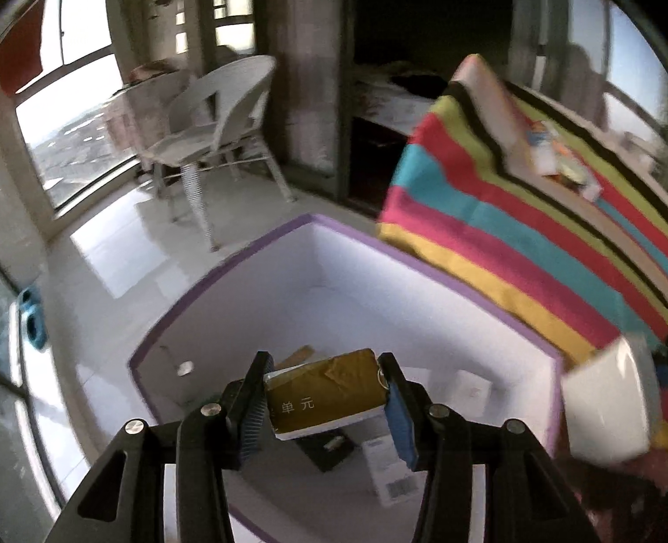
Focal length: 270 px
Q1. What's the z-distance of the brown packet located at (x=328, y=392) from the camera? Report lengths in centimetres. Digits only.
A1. 9.5

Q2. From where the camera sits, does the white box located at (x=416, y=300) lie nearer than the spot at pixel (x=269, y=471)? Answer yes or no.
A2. no

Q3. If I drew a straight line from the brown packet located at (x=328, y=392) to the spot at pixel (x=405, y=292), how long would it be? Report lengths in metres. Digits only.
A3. 0.174

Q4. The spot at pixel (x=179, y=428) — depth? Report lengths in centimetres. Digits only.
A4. 6.1

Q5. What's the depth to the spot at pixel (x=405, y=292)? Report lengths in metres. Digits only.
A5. 0.252

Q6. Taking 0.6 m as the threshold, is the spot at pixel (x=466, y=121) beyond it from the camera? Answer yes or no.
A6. no

